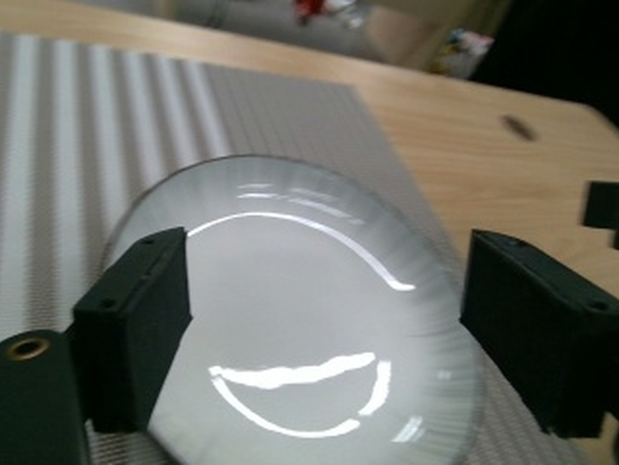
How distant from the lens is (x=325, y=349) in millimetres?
211

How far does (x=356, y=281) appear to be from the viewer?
24.0 cm

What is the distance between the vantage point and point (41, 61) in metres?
0.260

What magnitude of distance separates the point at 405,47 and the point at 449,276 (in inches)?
80.93

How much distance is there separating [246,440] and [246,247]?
0.097 m

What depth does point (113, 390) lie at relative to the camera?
68 mm

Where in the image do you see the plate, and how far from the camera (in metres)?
(296, 320), 0.216 metres

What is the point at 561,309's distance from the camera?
73 mm

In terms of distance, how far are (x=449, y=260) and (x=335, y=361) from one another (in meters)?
0.131

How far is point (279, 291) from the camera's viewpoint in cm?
22.2

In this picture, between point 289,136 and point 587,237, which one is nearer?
point 289,136

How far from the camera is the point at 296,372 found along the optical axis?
0.650 feet

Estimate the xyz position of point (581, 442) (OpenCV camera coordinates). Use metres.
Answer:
(0.154, 0.119, 0.244)

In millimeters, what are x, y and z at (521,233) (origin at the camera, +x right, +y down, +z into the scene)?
(177, 1, 359)

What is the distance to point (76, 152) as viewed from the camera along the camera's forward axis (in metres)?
0.227

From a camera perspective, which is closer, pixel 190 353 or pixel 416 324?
pixel 190 353

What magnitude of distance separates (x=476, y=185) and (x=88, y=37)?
334mm

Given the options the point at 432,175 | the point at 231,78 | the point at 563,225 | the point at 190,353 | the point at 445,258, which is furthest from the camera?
the point at 563,225
